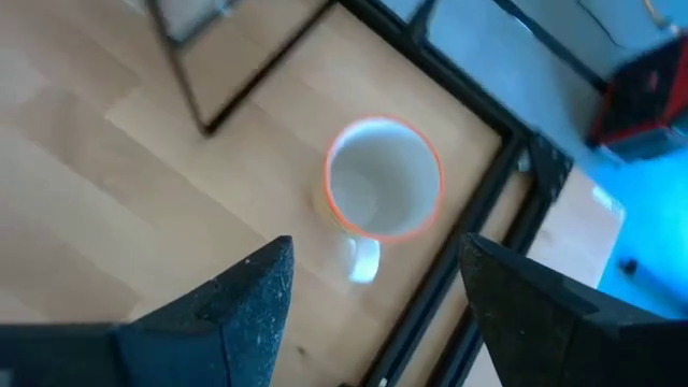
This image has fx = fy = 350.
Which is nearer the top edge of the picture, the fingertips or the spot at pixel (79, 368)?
the fingertips
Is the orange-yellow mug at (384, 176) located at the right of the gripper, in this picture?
yes
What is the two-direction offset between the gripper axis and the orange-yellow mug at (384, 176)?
right by 0.9 inches and down by 1.4 inches
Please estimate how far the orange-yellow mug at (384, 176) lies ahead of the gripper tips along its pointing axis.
7.4 inches
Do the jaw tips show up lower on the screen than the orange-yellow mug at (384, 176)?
yes
